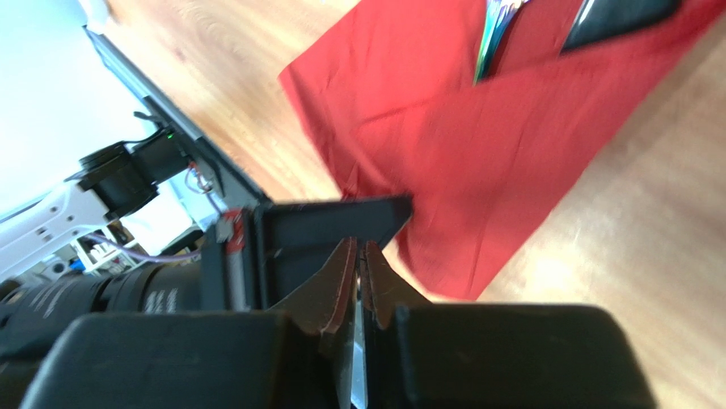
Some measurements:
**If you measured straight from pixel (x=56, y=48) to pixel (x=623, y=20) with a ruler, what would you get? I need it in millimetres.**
Roughly 817 millimetres.

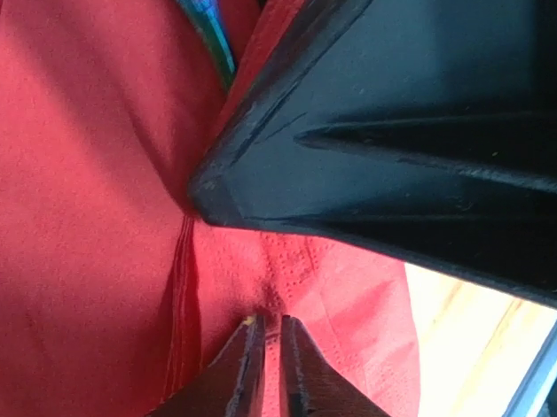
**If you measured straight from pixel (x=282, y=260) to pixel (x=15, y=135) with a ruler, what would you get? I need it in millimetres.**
Roughly 72 millimetres.

